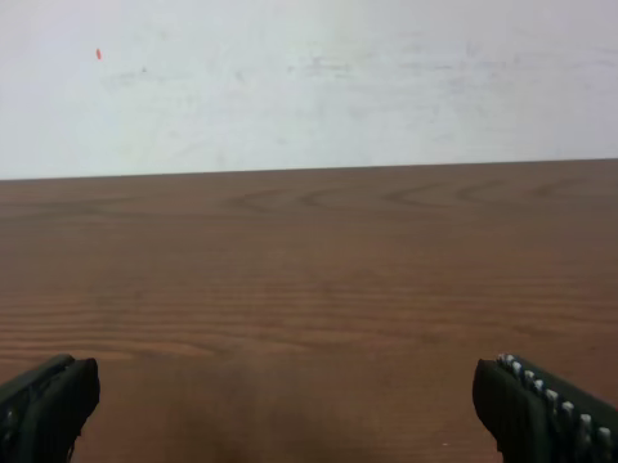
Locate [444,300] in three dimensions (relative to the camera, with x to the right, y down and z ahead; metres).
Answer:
(0.120, 0.061, 0.376)

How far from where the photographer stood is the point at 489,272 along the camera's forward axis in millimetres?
412

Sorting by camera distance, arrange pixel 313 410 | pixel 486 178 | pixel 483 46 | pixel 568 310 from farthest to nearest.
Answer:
pixel 486 178 > pixel 483 46 > pixel 568 310 > pixel 313 410

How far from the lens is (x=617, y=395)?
0.968ft

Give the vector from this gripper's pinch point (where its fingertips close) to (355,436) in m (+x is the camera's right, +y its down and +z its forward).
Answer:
(0.035, 0.095, 0.168)

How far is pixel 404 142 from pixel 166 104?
33.6cm

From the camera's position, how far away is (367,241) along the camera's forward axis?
45.5cm

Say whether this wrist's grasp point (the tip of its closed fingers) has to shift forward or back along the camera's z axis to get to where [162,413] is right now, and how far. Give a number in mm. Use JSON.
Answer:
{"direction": "forward", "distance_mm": 176}

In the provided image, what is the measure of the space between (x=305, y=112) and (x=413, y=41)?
0.165 metres

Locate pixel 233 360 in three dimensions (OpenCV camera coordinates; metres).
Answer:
(-0.057, 0.097, 0.311)

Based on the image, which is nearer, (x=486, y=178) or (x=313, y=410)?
(x=313, y=410)

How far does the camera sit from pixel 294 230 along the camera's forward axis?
18.52 inches

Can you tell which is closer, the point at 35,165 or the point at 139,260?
the point at 139,260

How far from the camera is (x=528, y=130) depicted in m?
0.625

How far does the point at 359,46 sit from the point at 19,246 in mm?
467

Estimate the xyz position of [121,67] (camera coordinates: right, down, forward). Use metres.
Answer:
(-0.239, -0.209, 0.519)

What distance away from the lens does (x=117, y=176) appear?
58.6 centimetres

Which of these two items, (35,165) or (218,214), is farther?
(35,165)

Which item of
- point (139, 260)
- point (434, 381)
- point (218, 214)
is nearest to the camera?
point (434, 381)

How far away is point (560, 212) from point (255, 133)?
0.400 meters

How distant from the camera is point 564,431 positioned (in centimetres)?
7.3

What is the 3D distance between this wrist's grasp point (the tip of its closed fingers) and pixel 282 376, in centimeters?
21.8

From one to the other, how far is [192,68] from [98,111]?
0.458 feet

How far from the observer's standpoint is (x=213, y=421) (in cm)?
26.8

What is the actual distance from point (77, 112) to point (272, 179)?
0.274 m

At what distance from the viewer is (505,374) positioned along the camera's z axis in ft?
0.302

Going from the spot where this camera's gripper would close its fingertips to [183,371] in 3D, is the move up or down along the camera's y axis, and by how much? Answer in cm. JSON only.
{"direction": "down", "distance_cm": 6.8}
